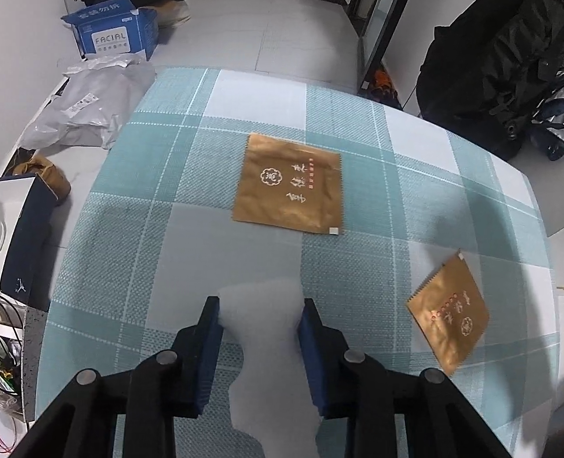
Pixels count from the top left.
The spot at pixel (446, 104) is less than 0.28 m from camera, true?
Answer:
No.
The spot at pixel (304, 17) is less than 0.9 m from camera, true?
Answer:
No.
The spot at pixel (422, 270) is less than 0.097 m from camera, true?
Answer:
No.
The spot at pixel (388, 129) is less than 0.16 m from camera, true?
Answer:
No.
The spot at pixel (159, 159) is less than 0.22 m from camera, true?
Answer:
Yes.
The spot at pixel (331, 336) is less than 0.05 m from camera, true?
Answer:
No.
